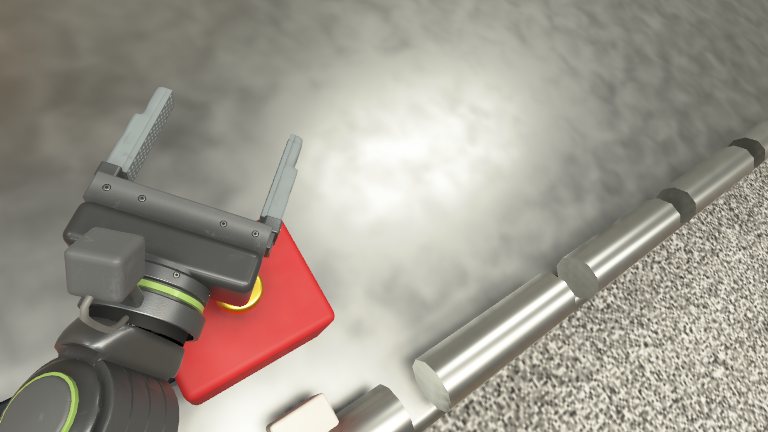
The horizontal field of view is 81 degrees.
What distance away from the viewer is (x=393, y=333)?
1.825 feet

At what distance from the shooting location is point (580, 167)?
776 mm

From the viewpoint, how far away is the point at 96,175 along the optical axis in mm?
278

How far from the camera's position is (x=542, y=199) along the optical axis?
720 millimetres

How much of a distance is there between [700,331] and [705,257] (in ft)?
1.213

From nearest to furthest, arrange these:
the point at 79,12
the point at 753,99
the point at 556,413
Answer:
the point at 79,12 → the point at 753,99 → the point at 556,413

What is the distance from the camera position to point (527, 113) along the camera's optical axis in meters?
0.790

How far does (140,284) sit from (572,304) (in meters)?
0.505

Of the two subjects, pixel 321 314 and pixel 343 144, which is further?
pixel 343 144

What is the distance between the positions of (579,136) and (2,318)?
2.760ft

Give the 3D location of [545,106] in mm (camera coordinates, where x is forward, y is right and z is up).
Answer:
(812, 289, 196)

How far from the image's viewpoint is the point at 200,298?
0.277 meters

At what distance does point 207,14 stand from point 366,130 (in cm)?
28.8

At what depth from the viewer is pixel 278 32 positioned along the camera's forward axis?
27.27 inches

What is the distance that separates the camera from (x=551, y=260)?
676mm

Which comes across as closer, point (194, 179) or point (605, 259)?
point (194, 179)

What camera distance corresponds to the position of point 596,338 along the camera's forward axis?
5.478ft

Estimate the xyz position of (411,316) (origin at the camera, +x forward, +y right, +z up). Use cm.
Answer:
(57.2, 3.5, -12.7)

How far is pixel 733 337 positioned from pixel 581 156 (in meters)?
1.666

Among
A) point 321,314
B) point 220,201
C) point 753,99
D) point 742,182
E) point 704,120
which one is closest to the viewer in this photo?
point 321,314

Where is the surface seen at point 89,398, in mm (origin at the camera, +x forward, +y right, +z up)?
(219, -142, -88)

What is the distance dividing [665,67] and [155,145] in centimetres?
101.5

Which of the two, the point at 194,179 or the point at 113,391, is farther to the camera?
the point at 194,179
